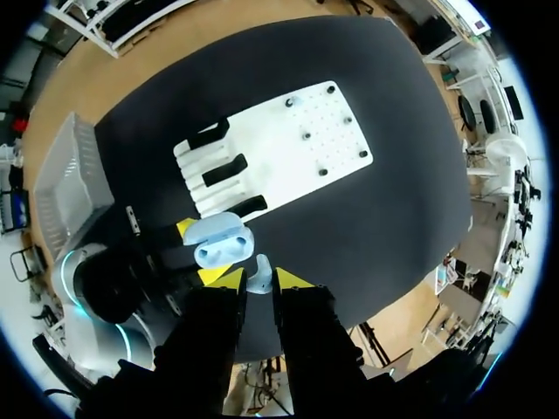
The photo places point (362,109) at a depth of 27 centimetres.
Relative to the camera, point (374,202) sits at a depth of 29 centimetres.
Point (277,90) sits 26 centimetres from the camera.
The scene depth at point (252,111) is 26 centimetres.
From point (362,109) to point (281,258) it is 30 centimetres.
